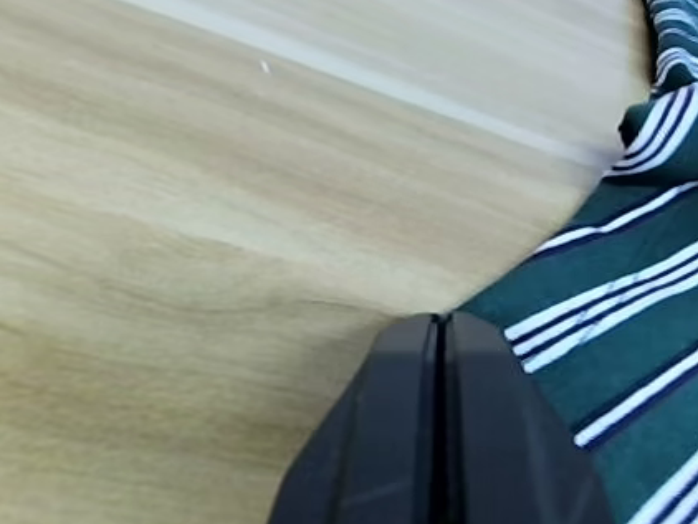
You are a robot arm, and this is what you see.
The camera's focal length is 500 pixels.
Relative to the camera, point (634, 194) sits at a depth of 121 millimetres.
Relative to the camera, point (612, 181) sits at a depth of 126 millimetres.
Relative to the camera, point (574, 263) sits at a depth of 106 millimetres.
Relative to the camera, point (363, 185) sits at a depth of 115 millimetres.
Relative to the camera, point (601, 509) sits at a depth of 50 millimetres.
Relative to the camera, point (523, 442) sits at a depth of 58 millimetres.
